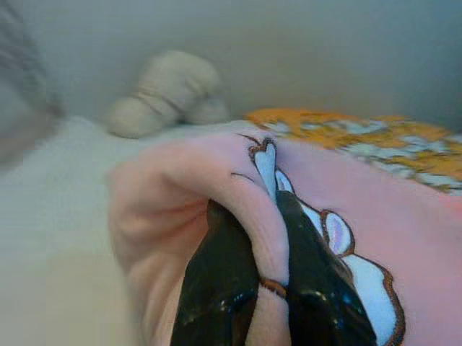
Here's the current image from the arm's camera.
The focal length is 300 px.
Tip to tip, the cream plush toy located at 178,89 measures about 14 in.
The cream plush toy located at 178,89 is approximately 9 in in width.
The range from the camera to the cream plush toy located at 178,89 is 39 in.
